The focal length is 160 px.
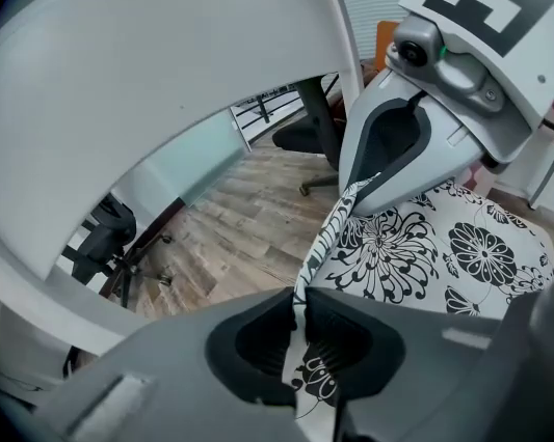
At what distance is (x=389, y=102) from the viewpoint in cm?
7.2

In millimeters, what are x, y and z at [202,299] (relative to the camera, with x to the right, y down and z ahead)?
(-378, 391, 716)

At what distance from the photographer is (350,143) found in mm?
106

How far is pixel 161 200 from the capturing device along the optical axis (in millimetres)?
1228

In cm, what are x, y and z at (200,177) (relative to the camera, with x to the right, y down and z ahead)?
(-74.6, -40.6, 141.9)

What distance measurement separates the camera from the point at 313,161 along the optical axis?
116.5cm

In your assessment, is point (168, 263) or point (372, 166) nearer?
point (372, 166)

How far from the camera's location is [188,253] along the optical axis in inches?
37.89

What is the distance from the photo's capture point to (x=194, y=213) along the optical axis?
4.143 feet

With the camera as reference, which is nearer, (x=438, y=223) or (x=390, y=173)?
(x=390, y=173)

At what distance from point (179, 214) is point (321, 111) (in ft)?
4.811

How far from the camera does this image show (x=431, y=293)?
0.345 feet

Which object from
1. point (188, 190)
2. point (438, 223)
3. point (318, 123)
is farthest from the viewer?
point (188, 190)

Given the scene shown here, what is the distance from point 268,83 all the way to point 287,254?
0.693 metres

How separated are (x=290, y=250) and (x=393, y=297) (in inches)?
24.47

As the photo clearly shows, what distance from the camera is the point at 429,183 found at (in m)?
0.065

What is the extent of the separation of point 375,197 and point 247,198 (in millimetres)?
1073

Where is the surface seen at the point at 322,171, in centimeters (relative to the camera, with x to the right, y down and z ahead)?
(32.0, -35.1, 104.1)

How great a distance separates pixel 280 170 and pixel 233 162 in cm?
67.1

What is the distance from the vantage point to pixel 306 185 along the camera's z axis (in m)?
0.893

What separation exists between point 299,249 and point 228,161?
4.276ft

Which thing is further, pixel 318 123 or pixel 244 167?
pixel 244 167

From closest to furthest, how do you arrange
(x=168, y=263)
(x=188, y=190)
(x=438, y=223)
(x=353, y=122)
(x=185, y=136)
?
(x=353, y=122)
(x=438, y=223)
(x=168, y=263)
(x=185, y=136)
(x=188, y=190)
